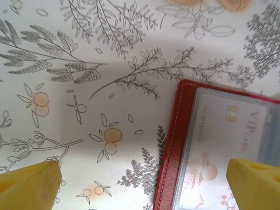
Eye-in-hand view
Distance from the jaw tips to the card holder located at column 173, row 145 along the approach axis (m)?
0.032
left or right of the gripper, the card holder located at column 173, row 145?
right
